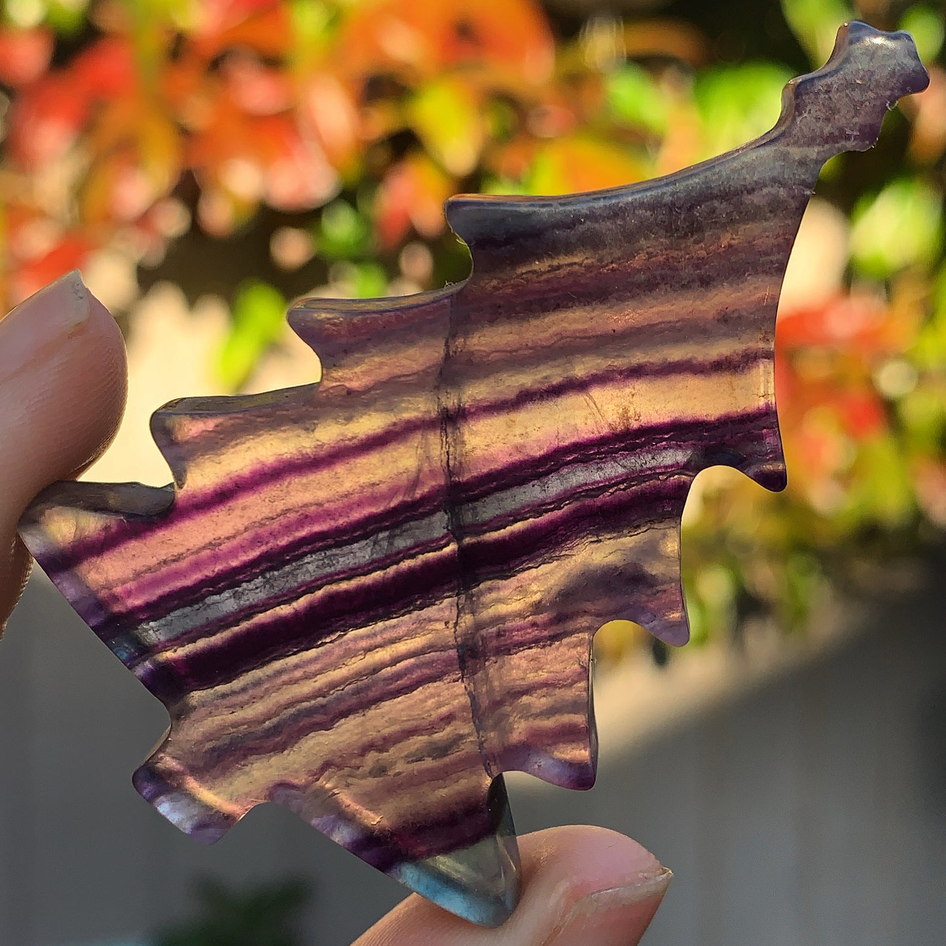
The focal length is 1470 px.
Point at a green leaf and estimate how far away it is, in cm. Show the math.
Location: (250, 332)
Opposite edges: (227, 387), (269, 285)
Size in the image = sqrt((269 - 227)^2 + (387 - 285)^2) = 110 px
Physical size ≈ 4.5 cm
Distance from the camera = focal length * physical size / size in the image = 1470 * 4.5 / 110 = 60.1 cm
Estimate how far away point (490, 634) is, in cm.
33.8
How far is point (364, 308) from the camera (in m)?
0.322
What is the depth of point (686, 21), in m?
0.600
